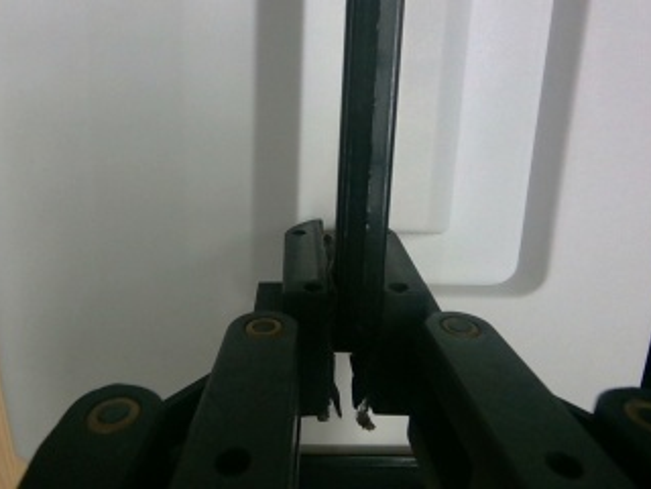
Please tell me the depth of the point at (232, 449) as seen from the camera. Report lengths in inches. 2.0
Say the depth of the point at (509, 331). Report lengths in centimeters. 18.6
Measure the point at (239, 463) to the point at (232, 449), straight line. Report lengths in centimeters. 0.2
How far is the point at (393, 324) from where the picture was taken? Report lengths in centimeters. 8.4
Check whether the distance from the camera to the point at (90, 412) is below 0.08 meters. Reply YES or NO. YES
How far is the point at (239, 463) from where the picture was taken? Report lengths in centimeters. 5.1
